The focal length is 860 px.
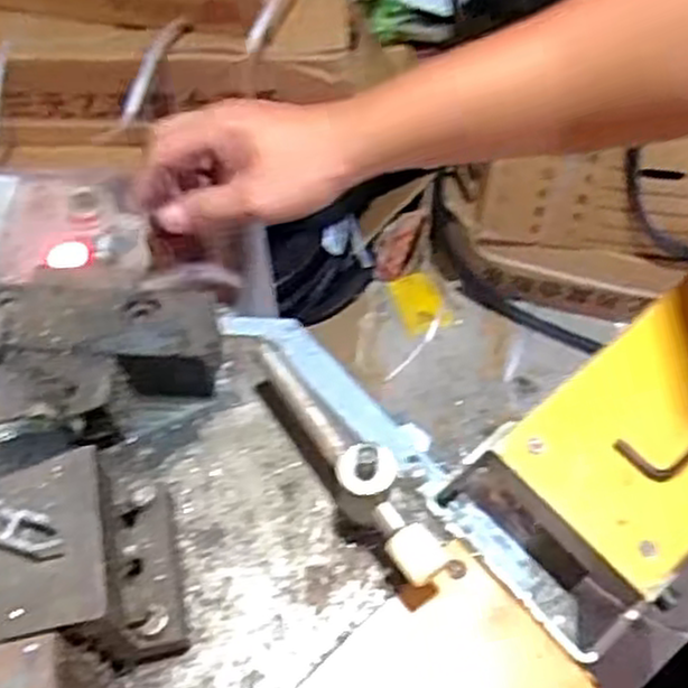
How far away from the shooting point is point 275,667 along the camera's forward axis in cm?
45.3

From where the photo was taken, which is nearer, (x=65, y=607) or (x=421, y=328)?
(x=65, y=607)

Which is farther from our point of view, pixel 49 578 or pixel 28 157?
pixel 28 157

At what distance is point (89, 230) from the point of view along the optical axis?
25.93 inches

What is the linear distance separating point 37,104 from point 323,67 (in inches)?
18.26

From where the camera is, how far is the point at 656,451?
1.659 feet

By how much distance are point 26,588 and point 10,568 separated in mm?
12

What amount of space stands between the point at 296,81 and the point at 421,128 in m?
0.897

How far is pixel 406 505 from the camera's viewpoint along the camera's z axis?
1.623 feet

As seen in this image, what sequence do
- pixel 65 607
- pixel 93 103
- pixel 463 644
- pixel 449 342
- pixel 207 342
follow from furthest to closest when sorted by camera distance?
pixel 449 342
pixel 93 103
pixel 207 342
pixel 463 644
pixel 65 607

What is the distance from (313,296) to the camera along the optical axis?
161.9 centimetres

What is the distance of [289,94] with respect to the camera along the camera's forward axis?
1364 millimetres

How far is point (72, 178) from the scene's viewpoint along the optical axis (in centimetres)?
68.9

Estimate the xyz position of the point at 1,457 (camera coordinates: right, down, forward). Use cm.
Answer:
(-16.5, 5.5, 42.3)

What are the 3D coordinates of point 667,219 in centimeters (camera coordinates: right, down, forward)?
(54.3, -20.9, 142.2)

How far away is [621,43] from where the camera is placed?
0.452m

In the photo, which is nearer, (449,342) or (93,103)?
(93,103)

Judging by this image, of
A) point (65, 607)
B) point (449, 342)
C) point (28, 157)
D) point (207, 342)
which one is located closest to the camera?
point (65, 607)

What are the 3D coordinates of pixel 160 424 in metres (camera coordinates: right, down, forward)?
(-0.111, 0.049, 0.526)

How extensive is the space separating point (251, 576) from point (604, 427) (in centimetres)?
22.7

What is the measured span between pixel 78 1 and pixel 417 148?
99.9 centimetres

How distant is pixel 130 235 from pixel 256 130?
196 mm

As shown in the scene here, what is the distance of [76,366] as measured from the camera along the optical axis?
1.604ft
